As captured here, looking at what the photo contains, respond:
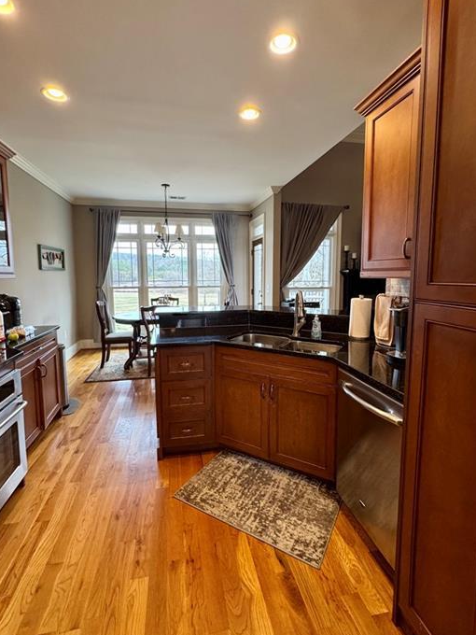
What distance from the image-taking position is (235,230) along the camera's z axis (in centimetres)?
632

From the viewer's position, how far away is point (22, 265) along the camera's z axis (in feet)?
12.2

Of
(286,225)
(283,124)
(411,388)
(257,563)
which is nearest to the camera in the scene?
(411,388)

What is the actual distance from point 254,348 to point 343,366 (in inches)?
25.5

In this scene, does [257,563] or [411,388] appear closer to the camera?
[411,388]

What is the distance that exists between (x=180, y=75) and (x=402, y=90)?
1.41 m

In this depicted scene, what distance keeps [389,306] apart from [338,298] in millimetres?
3846

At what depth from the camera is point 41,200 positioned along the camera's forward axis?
429 cm

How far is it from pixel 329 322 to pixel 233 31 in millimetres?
2032

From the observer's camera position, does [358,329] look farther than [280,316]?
No

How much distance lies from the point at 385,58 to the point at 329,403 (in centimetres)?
222

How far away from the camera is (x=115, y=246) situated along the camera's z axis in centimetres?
596

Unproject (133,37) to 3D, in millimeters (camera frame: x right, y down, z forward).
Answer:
(-598, -1591, 1714)

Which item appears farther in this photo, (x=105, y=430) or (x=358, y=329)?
(x=105, y=430)

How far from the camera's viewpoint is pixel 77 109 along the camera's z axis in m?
2.51

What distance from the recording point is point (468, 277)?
920 millimetres

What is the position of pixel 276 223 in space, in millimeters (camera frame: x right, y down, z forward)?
(627, -1532, 5048)

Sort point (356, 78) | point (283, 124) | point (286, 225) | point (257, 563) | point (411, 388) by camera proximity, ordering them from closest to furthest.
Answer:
point (411, 388)
point (257, 563)
point (356, 78)
point (283, 124)
point (286, 225)

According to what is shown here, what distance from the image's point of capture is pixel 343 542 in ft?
5.74

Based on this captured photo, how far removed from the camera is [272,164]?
392 centimetres

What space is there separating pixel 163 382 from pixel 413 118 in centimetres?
226

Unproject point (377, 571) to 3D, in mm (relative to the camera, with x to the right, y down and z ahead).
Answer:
(679, 1236, 1589)

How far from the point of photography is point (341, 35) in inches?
68.4
